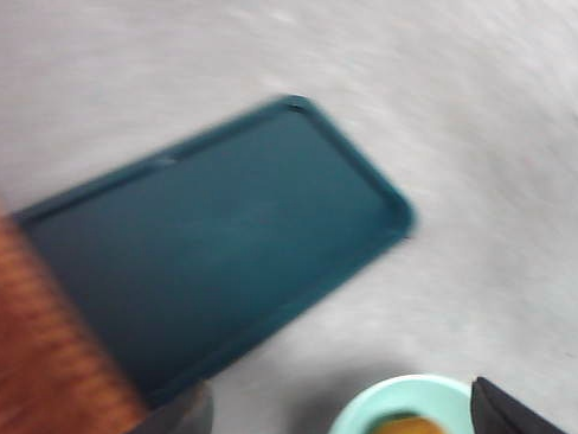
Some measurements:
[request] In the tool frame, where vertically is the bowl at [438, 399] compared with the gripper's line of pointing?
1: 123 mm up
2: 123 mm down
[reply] 2: 123 mm down
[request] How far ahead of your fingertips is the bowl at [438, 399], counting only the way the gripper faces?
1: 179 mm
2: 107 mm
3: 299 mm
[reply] 1: 179 mm
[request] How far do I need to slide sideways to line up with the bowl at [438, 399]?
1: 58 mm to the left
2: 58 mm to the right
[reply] 2: 58 mm to the right
